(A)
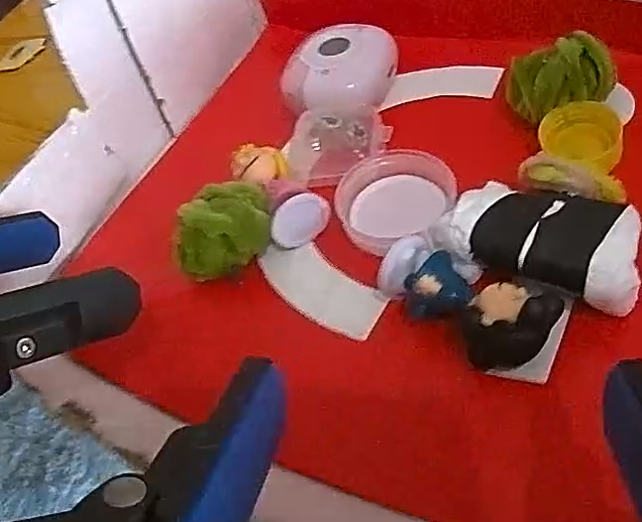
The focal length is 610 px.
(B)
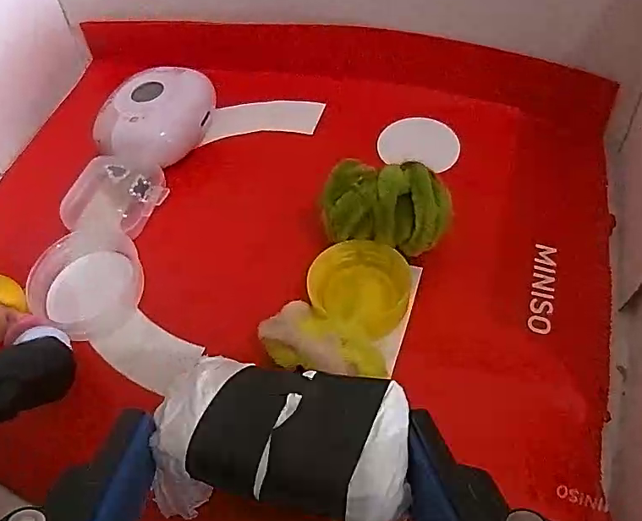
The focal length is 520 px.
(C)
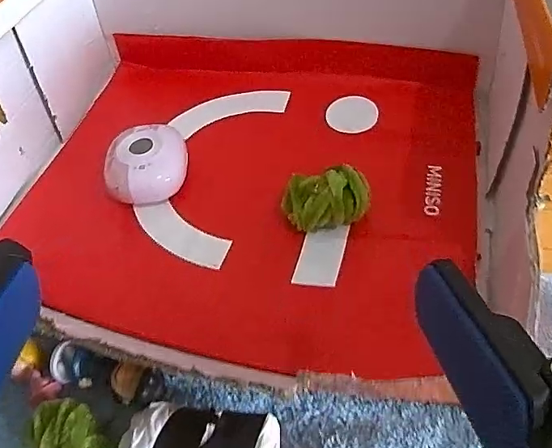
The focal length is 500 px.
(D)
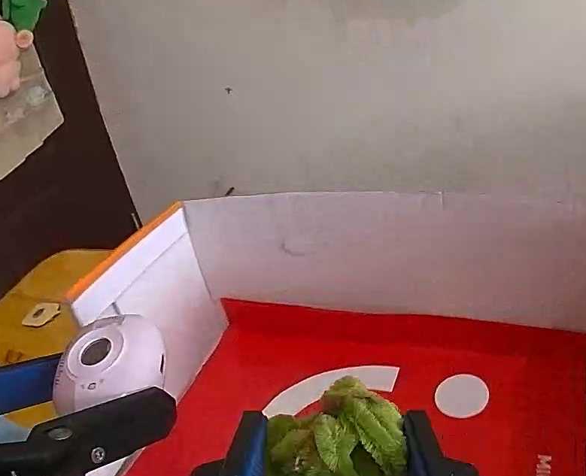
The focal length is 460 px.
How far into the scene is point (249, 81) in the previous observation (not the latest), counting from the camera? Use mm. 327mm
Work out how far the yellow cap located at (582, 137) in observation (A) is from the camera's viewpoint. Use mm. 193mm
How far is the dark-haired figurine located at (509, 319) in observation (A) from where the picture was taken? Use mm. 151mm
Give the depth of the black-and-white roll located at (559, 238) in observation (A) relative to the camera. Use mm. 160mm
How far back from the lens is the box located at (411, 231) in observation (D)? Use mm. 254mm
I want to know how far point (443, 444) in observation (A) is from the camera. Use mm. 154mm
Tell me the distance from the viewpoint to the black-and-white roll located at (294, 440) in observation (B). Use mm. 103mm
